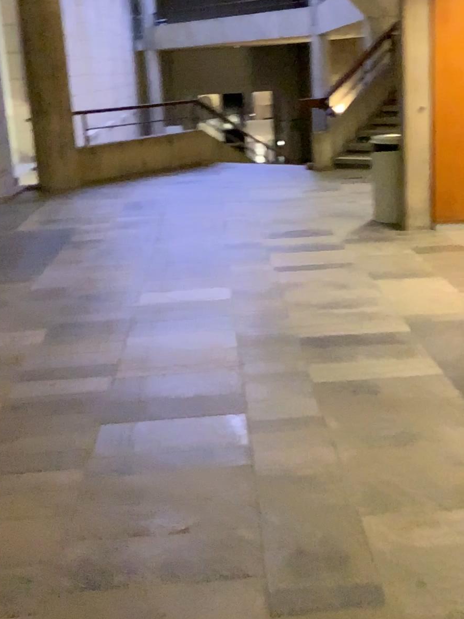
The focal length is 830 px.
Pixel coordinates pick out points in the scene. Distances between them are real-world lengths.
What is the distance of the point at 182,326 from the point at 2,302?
124 centimetres

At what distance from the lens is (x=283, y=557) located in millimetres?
2410

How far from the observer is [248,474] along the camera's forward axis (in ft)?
9.45

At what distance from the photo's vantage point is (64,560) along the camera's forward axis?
8.07 ft

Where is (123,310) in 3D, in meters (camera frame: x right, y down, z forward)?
(-0.62, 0.00, 4.80)

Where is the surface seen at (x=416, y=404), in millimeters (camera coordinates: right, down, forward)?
(737, 378, 3336)

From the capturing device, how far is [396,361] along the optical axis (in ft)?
12.5

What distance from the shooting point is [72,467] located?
119 inches

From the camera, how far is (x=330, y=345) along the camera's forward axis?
4.07m

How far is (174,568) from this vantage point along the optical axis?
7.84ft

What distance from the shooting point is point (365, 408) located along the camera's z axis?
3336mm

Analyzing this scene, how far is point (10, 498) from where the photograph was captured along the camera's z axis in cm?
283

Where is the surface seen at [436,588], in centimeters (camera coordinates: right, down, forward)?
(54, 73, 223)
